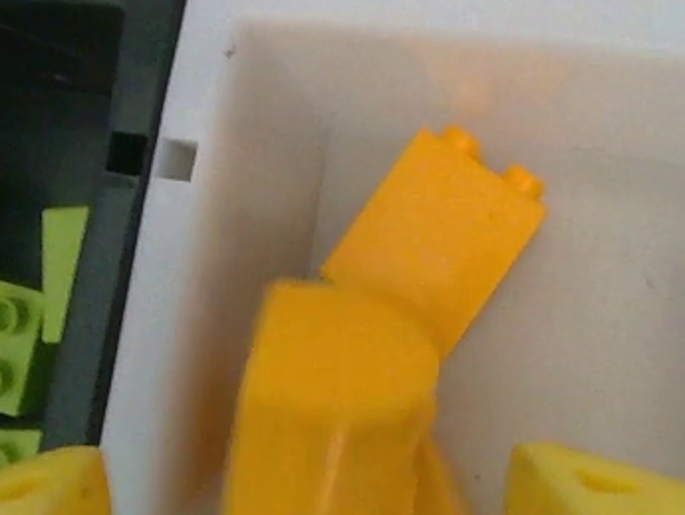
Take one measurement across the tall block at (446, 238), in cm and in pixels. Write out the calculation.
Physical size ≈ 3.1 cm
Edges: (375, 188), (502, 277)
Size in pixels = √((502 - 375)² + (277 - 188)²) = 155 px
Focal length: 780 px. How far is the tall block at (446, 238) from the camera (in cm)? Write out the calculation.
Depth = focal length × physical size / size in pixels = 780 × 3.1 / 155 = 15.6 cm
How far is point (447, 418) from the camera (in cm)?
18.6
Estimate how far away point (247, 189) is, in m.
0.15
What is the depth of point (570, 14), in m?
0.12
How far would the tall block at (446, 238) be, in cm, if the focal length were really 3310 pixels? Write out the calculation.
Depth = focal length × physical size / size in pixels = 3310 × 3.1 / 155 = 66.2 cm
